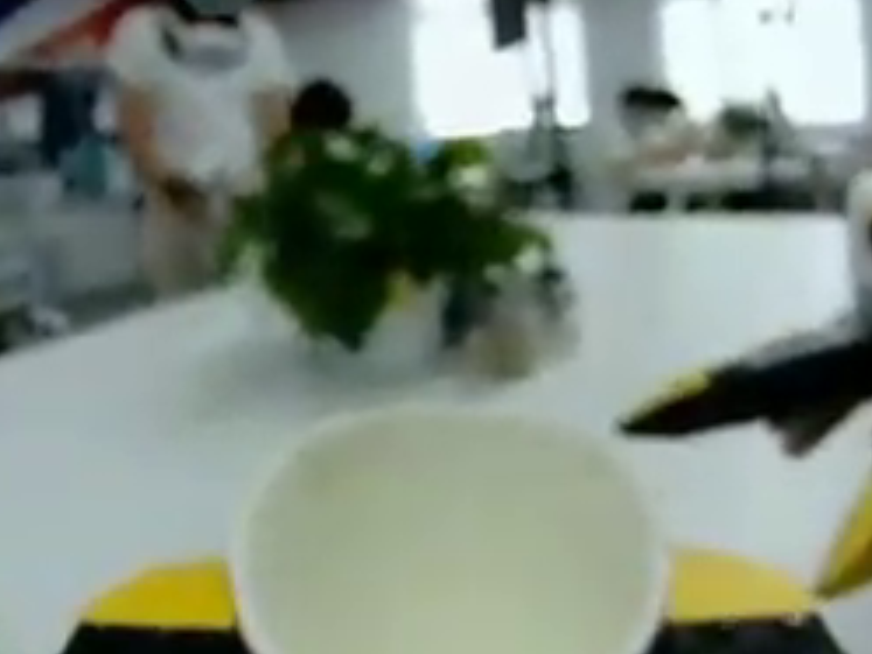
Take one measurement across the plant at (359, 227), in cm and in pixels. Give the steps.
True size: about 30.2 cm
Endpoints: (263, 281), (487, 158)
Apparent size = sqrt((487 - 263)^2 + (281 - 158)^2) = 256 px
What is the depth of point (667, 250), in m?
1.533
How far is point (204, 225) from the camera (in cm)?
158.0
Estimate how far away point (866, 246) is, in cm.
29.7
